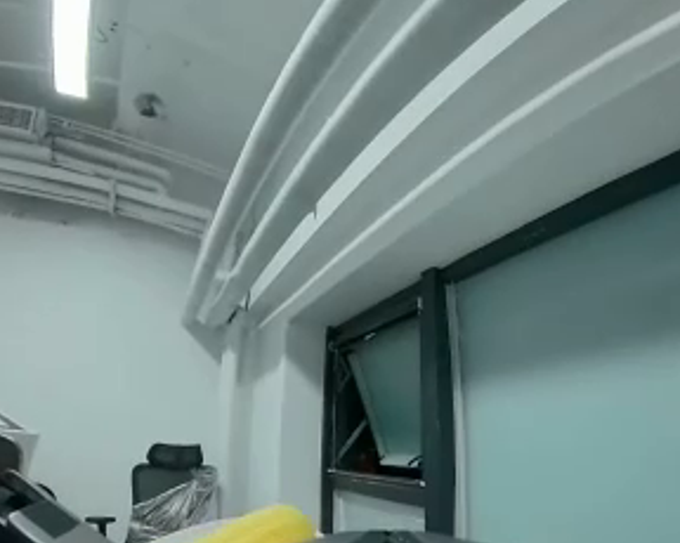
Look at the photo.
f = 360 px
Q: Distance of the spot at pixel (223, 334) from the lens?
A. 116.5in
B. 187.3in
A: A
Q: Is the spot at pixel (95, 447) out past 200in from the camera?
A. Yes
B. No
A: B
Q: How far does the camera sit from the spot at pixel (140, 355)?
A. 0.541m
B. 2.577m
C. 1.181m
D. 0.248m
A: B
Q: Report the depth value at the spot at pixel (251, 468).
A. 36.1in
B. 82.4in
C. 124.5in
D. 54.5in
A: B
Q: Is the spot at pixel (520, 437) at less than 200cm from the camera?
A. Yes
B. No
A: A
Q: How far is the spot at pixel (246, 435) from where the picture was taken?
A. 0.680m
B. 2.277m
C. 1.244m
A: B
